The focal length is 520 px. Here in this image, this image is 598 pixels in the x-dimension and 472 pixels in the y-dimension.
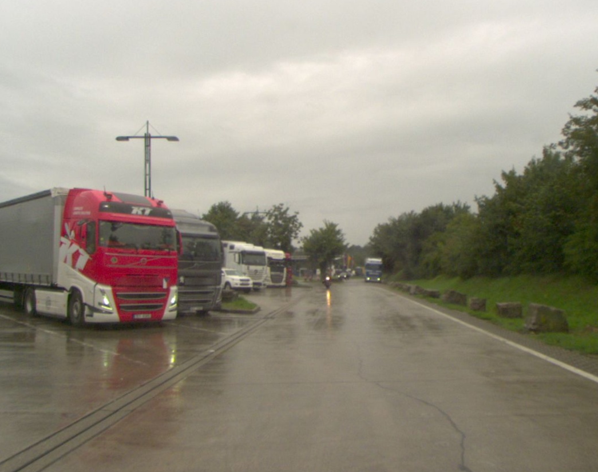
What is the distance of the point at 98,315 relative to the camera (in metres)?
13.5

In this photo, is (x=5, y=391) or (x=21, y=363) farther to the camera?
(x=21, y=363)

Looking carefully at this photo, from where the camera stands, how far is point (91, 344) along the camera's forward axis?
13.7 m

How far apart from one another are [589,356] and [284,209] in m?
56.2

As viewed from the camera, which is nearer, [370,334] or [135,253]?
[370,334]

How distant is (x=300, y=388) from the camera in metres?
7.40

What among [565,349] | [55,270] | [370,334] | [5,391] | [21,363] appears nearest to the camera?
[5,391]

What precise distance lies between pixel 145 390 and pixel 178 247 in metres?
8.13

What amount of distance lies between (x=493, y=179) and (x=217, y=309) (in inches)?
697

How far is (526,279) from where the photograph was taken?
23.3 metres

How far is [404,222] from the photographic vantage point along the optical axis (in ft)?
245

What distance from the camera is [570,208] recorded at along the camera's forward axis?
19.5m

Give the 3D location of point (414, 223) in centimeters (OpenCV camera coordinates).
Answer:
(1377, -137, 6132)

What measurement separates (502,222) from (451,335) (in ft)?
52.7

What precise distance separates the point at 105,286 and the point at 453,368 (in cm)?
929

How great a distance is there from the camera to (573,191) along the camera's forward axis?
16803 mm

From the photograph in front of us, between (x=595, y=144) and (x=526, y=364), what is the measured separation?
9.21m

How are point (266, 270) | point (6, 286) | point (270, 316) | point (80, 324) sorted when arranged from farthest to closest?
point (266, 270)
point (6, 286)
point (270, 316)
point (80, 324)

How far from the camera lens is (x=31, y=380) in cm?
819

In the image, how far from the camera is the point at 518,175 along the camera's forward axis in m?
28.3

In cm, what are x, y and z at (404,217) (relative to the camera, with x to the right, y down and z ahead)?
(1584, -255, 7667)

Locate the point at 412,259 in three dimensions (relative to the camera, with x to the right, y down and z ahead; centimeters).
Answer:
(1444, 306, 6501)

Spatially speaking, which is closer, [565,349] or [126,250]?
[565,349]
